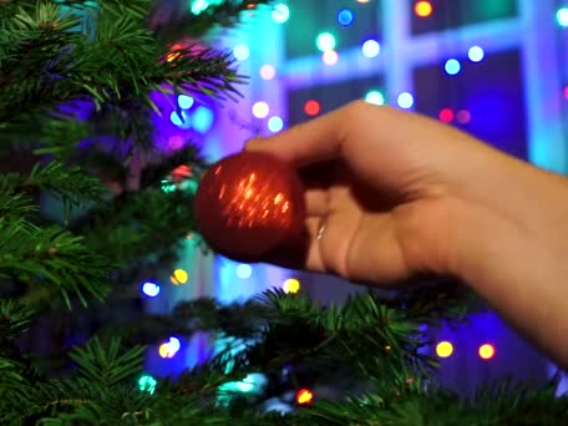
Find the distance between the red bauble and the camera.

Approx. 48.4 centimeters

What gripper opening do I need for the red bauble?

Approx. 6.0 centimeters

